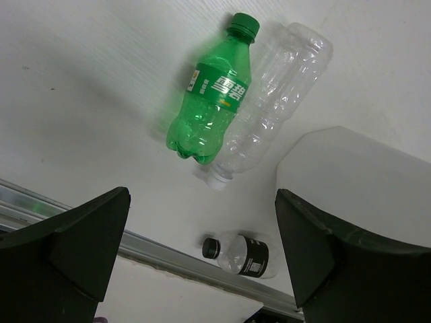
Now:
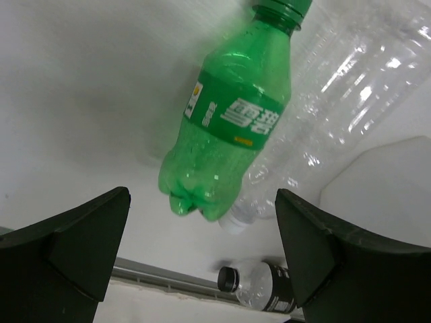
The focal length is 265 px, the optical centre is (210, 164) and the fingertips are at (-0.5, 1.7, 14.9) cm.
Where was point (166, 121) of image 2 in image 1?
[169, 103]
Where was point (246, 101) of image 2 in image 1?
[225, 77]
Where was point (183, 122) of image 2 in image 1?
[186, 96]
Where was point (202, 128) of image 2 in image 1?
[199, 95]
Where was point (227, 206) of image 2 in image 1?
[214, 154]
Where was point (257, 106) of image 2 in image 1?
[232, 81]
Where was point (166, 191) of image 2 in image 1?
[173, 146]
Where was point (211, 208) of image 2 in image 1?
[203, 156]
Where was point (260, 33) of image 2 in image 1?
[232, 42]
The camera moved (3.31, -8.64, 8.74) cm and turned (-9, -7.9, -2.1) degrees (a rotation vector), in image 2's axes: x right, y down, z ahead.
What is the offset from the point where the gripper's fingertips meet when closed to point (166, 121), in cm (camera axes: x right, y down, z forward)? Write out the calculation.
In image 1: (169, 103)
Lens distortion: small
With the camera's turn undone = (169, 103) rotated by (9, 7.9, 2.1) degrees = (208, 57)
Parallax in y = 57 - 121 = -64 px
Pixels from centre = 57 - 164 = -107 px
Depth = (focal length · move down - pixels from centre · move ahead) / parallax = (265 · (-8.64) - (-107) · 8.74) / (-64) = (-2289.6 - (-935.18)) / (-64) = -1354.42 / (-64) = 21.2 cm
Right of the camera = (x - centre x) · depth / focal length = (166 - 210) · 21.2 / 265 = -3.5 cm
Down from the camera = (y - centre y) · depth / focal length = (121 - 164) · 21.2 / 265 = -3.4 cm
From the fingertips = (right, down, depth) - fingertips = (-3.5, -3.4, 21.2) - (-0.5, 1.7, 14.9) = (-3.0, -5.1, 6.3) cm
Would closing now pinch that exact spot? no
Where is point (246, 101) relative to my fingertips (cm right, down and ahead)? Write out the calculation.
In image 1: (225, 77)
Lens distortion: small
With the camera's turn undone = (225, 77) rotated by (9, 7.9, 2.1) degrees = (269, 27)
Parallax in y = 27 - 101 = -74 px
Pixels from centre = 27 - 164 = -137 px
Depth = (focal length · move down - pixels from centre · move ahead) / parallax = (265 · (-8.64) - (-137) · 8.74) / (-74) = (-2289.6 - (-1197.38)) / (-74) = -1092.22 / (-74) = 14.8 cm
Right of the camera = (x - centre x) · depth / focal length = (246 - 210) · 14.8 / 265 = 2.0 cm
Down from the camera = (y - centre y) · depth / focal length = (101 - 164) · 14.8 / 265 = -3.5 cm
From the fingertips = (right, down, depth) - fingertips = (2.0, -3.5, 14.8) - (-0.5, 1.7, 14.9) = (2.5, -5.2, -0.1) cm
Would closing now pinch that exact spot? no
